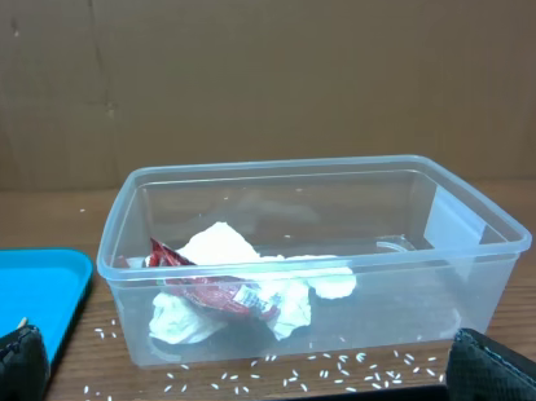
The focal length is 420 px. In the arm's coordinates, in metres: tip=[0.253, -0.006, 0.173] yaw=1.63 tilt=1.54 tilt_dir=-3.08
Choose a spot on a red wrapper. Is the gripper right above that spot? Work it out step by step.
Red wrapper: at (224, 294)
Where the gripper would land: below the image
Error right in the image ≈ -0.016 m
Error up in the image ≈ 0.164 m
Image right, in the arm's axes = (cos(yaw), sin(yaw)) = (cos(1.63), sin(1.63)) = (-0.059, 0.998)
Image up, in the arm's axes = (-sin(yaw), cos(yaw)) = (-0.998, -0.059)
Move = error right × image right + error up × image up = -0.016 × (-0.059, 0.998) + 0.164 × (-0.998, -0.059) = (-0.163, -0.026) m
Goal = tip + move = (0.253, -0.006) + (-0.163, -0.026) = (0.090, -0.032) m
Length of the move = √((-0.163)² + (-0.026)²) = 0.165 m
Lined up (within 0.02 m)? 0.165 ≥ 0.02, so no
